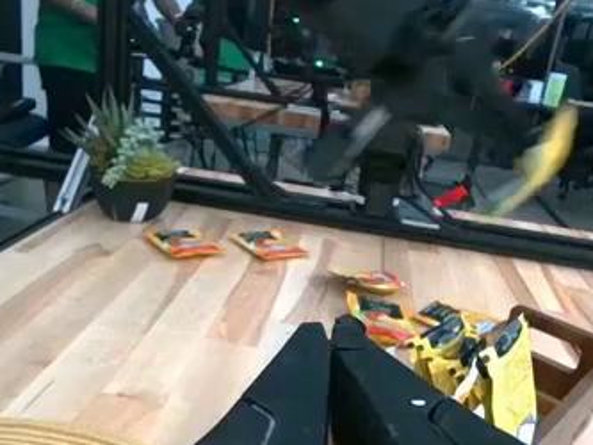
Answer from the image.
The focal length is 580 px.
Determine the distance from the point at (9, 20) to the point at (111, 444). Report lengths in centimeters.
about 320.3 cm
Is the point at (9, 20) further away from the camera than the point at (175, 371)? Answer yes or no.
yes
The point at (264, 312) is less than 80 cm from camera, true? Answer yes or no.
yes
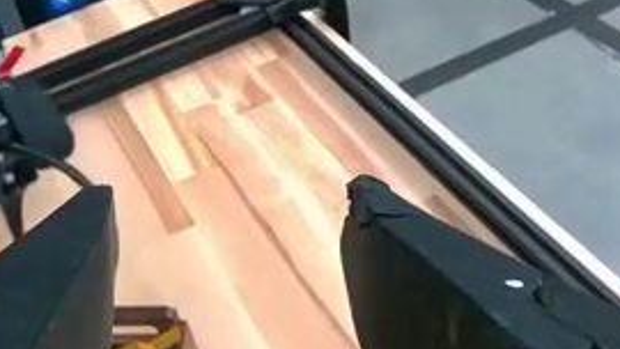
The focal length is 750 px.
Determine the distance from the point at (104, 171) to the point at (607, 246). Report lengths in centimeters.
about 125.6 cm
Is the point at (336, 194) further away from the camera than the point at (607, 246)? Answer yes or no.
no
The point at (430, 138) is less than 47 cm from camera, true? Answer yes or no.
no
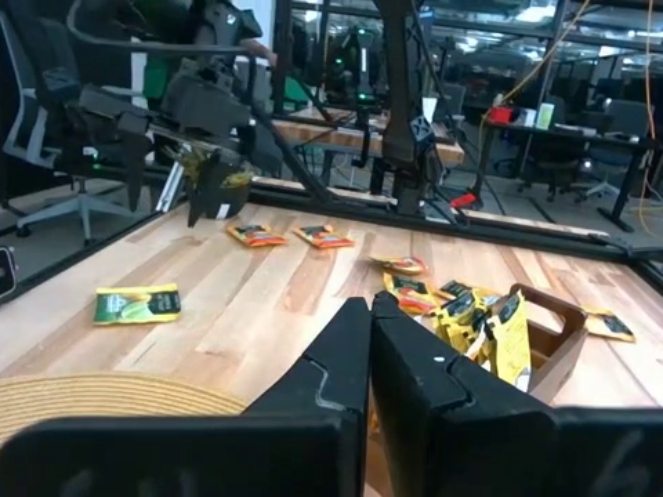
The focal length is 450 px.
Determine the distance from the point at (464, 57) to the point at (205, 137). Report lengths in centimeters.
about 434.7 cm
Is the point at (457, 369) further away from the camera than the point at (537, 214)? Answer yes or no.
no
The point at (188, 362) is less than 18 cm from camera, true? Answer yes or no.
no
